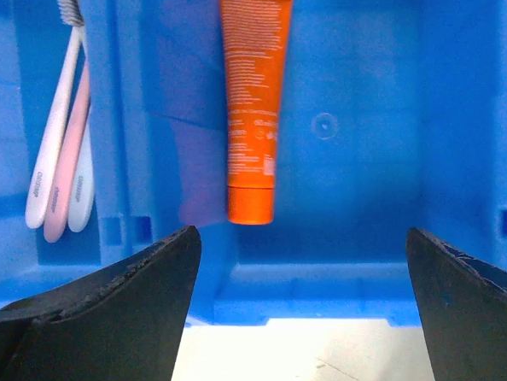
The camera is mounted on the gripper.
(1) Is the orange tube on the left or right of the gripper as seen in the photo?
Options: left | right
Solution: left
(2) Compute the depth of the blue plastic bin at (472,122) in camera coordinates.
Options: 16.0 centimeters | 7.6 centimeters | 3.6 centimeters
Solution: 16.0 centimeters
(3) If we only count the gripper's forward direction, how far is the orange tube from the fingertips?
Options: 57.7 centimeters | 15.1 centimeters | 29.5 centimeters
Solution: 15.1 centimeters
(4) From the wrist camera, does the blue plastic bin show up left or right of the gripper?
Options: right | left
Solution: right
